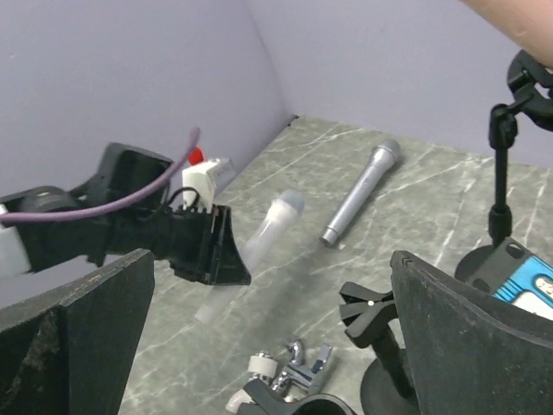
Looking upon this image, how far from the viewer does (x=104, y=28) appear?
0.67m

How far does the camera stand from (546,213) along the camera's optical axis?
0.56m

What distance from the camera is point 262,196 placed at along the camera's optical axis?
0.82 m

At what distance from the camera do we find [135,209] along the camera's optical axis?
1.422ft

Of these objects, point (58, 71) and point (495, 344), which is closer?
point (495, 344)

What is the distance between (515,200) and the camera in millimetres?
595

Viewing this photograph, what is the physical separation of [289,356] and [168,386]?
19.6cm

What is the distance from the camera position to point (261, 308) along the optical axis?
0.64 m

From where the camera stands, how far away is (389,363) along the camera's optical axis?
38.6 centimetres

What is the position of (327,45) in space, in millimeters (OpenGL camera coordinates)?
(97, 306, -755)

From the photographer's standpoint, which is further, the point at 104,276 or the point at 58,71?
the point at 58,71

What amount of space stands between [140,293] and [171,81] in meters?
0.70

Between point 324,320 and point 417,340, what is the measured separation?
483mm

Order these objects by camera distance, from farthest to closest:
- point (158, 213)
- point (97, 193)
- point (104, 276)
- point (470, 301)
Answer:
point (158, 213) > point (97, 193) > point (104, 276) > point (470, 301)

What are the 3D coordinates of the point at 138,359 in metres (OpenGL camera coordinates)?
(-0.226, -0.250, -0.663)

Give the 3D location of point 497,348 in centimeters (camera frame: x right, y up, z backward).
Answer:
(4.0, -2.5, -7.1)

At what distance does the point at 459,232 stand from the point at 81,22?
67.2 centimetres

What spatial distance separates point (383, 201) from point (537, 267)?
1.497 feet

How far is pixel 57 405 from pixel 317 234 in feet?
2.03

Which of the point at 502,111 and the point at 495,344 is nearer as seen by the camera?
the point at 495,344

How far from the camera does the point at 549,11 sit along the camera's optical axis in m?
0.27

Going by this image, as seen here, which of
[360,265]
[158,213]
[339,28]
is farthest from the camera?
[339,28]

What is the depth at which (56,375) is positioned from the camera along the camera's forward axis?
89mm
